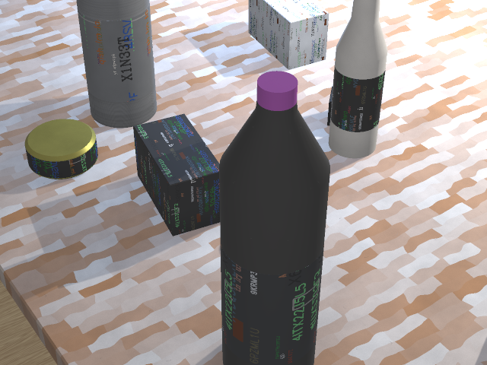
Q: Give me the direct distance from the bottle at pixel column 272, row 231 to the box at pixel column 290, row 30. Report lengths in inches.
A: 22.9
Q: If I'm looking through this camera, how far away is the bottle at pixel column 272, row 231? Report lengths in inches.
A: 26.6
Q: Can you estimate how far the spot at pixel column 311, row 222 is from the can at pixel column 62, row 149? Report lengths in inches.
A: 17.7
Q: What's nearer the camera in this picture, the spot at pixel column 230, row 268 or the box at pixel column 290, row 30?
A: spot at pixel column 230, row 268
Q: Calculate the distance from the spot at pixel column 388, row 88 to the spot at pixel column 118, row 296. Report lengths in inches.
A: 20.2
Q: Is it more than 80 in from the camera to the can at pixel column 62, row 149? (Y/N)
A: N
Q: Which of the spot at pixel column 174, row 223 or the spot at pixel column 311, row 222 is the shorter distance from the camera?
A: spot at pixel column 311, row 222
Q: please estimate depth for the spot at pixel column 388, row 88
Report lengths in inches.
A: 47.5
